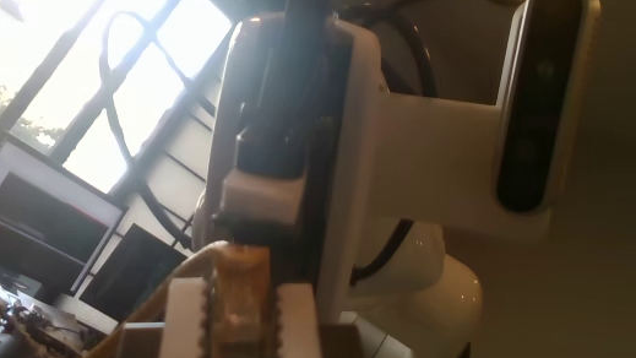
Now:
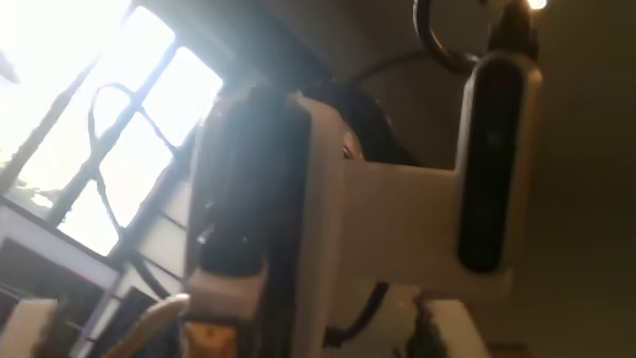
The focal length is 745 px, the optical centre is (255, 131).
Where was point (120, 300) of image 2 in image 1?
[122, 237]
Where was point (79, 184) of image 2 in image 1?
[83, 122]
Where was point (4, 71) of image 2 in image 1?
[10, 9]
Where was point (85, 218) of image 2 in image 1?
[89, 155]
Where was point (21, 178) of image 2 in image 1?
[25, 116]
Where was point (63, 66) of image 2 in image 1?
[68, 5]
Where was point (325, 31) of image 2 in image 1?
out of view
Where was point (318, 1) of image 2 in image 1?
out of view
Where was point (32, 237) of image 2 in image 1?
[35, 175]
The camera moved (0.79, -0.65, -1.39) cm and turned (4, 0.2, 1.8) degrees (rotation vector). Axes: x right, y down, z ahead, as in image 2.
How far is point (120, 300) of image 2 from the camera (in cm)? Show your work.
Same point in image 1: (122, 237)
Lens distortion: small
With the camera's turn undone = (122, 237) rotated by (-4, -0.2, -1.8) degrees = (122, 295)
Parallax in y = 295 − 300 = -5 px, too small to triangulate
Depth by eye ≈ 279.5 cm
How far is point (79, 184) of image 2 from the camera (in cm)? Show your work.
Same point in image 1: (83, 122)
Lens distortion: small
With the camera's turn undone = (83, 122) rotated by (-4, -0.2, -1.8) degrees = (81, 180)
Parallax in y = 180 − 184 = -4 px, too small to triangulate
Depth by eye ≈ 325.8 cm
